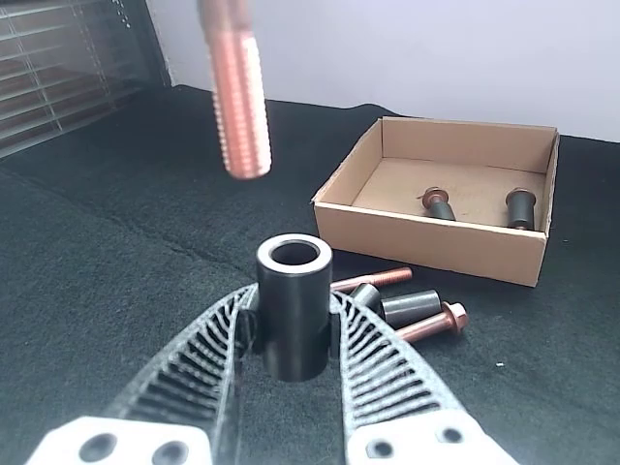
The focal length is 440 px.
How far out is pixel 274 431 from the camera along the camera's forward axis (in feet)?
0.775

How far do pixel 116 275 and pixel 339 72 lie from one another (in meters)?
0.357

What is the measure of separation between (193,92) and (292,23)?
24.1 centimetres

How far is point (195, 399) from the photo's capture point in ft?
0.297

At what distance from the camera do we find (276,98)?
0.631 m

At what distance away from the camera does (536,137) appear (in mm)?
375

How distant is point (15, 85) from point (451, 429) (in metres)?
0.689

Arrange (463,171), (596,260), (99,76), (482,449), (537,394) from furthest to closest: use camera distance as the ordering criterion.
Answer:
(99,76), (463,171), (596,260), (537,394), (482,449)

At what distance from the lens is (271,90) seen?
627 millimetres

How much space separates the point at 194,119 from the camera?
614 millimetres

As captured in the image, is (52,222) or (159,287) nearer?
(159,287)

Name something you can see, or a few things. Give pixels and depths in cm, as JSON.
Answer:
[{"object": "sleeve", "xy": [293, 325], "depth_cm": 11.8}]

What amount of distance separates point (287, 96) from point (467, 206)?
342mm

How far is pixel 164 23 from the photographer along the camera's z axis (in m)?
0.679

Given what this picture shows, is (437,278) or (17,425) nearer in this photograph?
(17,425)

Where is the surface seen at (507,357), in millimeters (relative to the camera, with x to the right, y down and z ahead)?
(114, 76, 253)

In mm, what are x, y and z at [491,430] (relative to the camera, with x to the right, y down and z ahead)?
(92, 103, 220)

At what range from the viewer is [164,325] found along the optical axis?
0.985 ft
